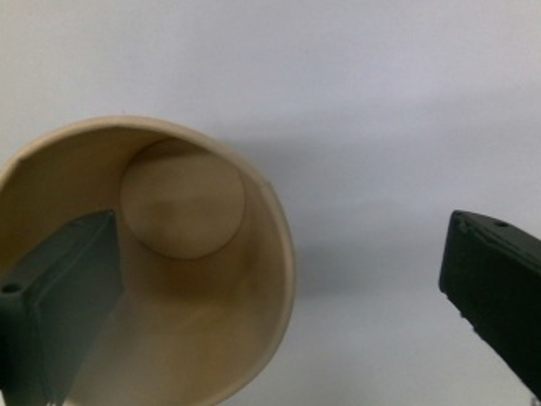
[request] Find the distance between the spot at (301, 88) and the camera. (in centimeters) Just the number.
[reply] 14.8
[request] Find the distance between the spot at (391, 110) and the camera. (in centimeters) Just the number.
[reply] 15.4
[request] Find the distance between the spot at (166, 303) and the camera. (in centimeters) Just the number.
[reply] 12.9
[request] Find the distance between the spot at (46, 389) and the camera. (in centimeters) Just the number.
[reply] 6.1
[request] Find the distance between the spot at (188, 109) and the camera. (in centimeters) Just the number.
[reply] 14.6
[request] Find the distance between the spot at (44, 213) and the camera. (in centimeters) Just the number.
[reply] 8.3
